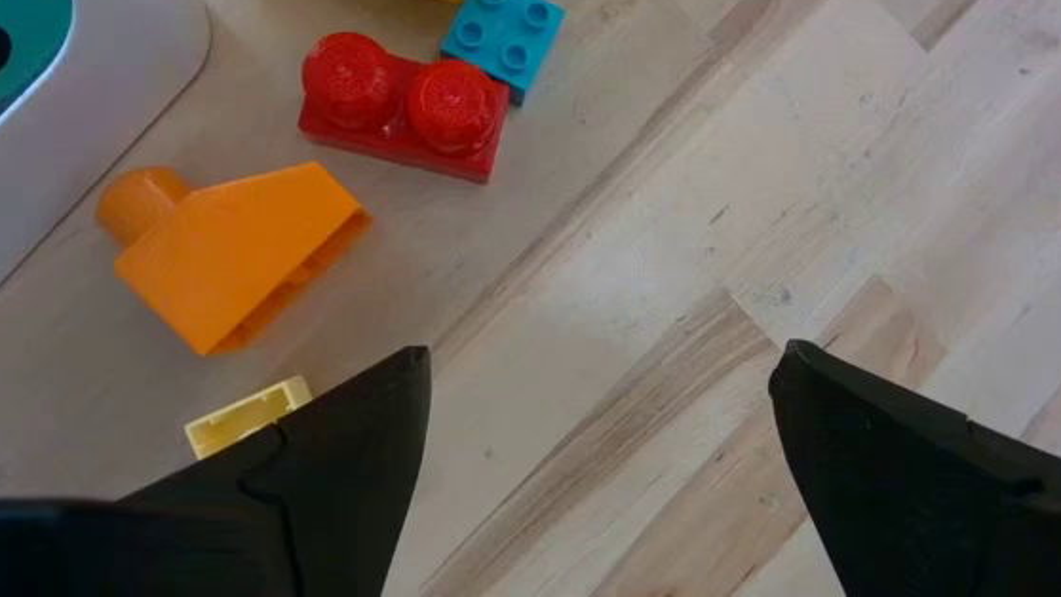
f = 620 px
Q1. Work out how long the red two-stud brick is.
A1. 0.059 metres

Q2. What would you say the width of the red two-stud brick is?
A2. 0.032 metres

